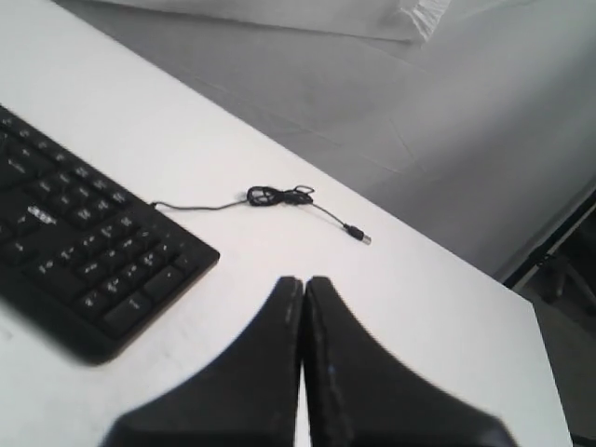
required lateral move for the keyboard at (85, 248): Left
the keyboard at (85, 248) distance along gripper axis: 7.2 inches
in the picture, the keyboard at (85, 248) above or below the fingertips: Above
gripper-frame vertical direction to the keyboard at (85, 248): Down
